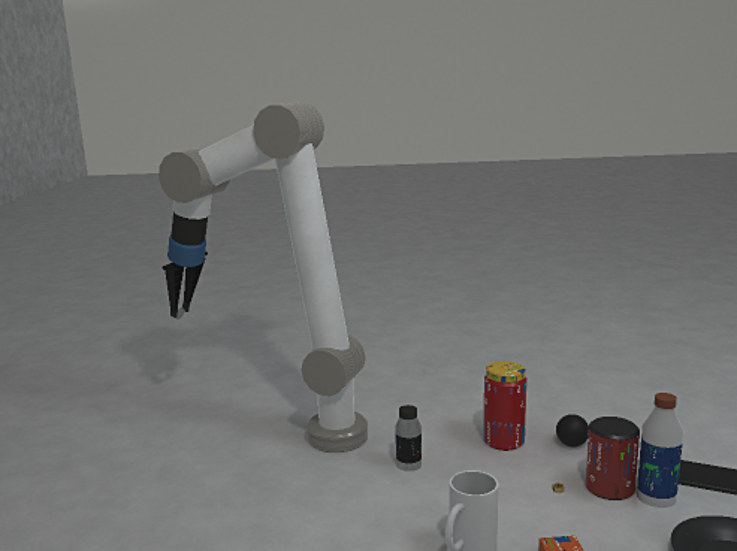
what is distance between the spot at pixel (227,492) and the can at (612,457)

It's about 0.60m.

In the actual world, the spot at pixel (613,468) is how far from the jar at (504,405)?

roughly 0.21m

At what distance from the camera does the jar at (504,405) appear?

Close to 1.26m.

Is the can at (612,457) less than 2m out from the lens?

yes

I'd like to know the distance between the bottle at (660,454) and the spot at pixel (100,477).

Approximately 0.90m.

